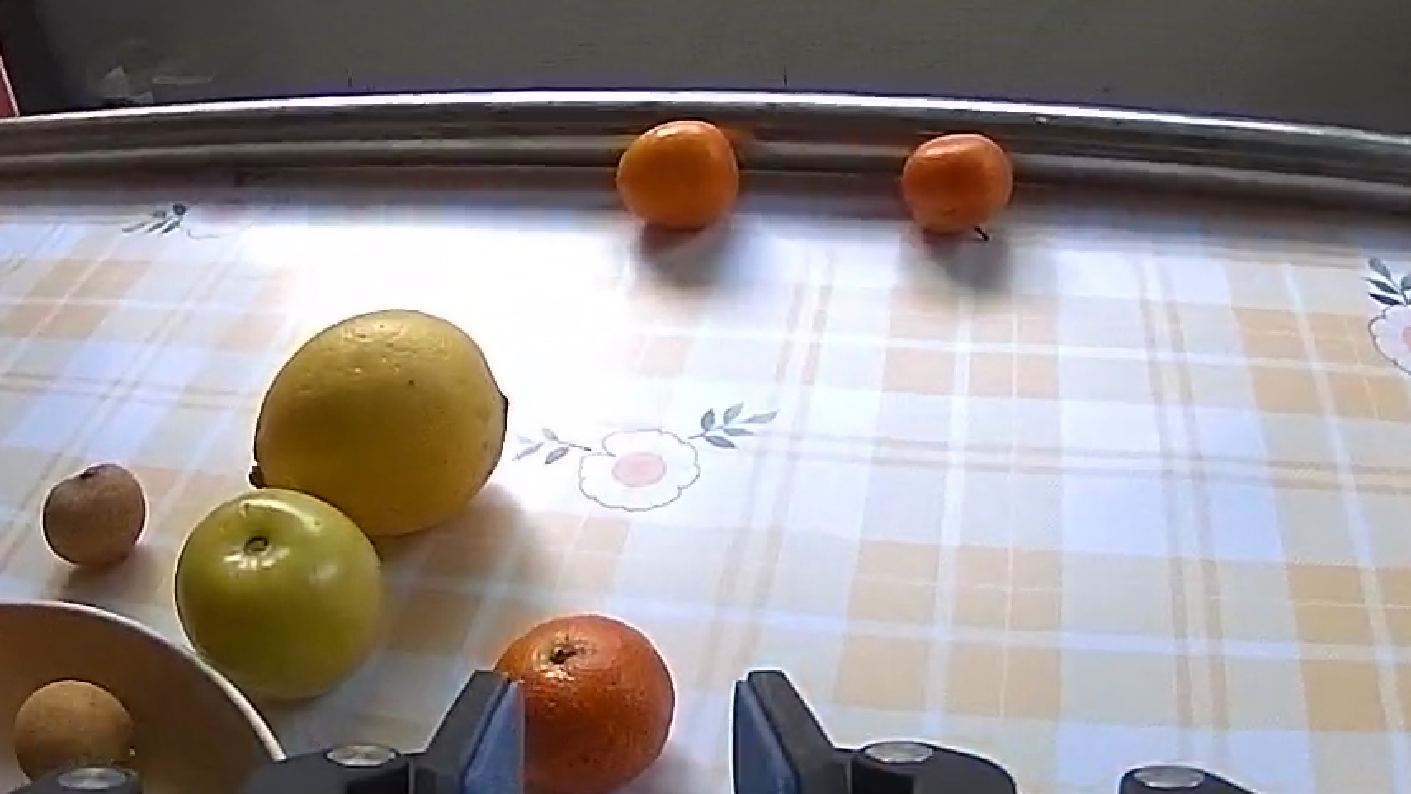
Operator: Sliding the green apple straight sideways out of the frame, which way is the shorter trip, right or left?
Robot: left
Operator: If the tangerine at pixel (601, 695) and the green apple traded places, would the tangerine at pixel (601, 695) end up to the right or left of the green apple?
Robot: left
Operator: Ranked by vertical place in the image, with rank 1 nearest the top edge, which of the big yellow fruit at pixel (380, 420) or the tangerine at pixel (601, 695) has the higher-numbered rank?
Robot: the tangerine
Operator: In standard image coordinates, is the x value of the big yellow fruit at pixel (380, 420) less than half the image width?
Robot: yes
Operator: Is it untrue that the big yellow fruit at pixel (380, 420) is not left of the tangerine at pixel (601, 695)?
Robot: yes
